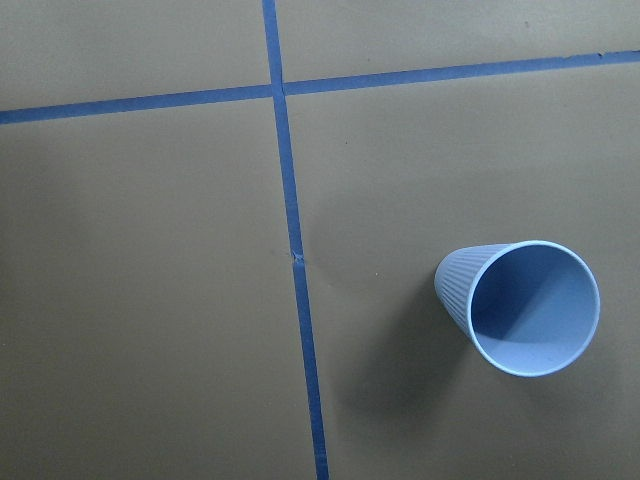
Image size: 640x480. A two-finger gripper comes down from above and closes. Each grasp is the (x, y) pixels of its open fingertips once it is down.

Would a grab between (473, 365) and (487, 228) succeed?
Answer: Yes

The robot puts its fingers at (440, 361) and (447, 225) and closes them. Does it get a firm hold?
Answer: No

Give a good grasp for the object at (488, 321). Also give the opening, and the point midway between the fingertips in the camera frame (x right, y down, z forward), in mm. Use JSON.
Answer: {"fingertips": [[487, 366], [514, 230]], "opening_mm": 90, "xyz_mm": [117, 37, 300]}

